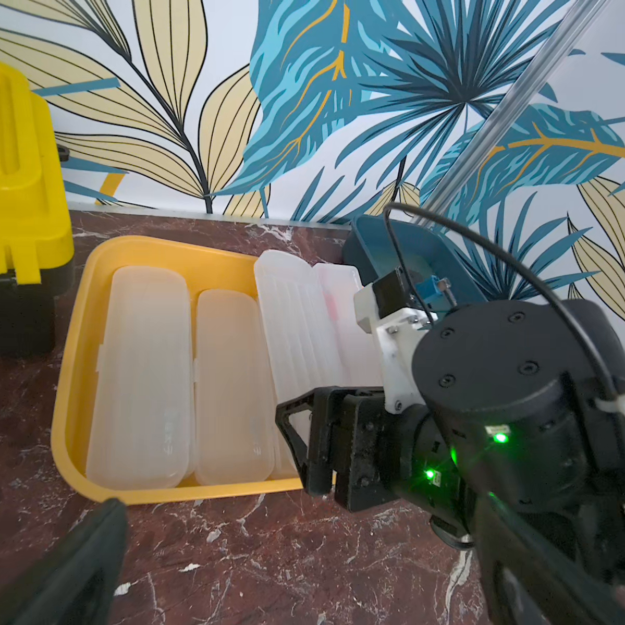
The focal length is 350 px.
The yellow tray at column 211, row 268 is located thirty-five centimetres from the end effector's fingertips.
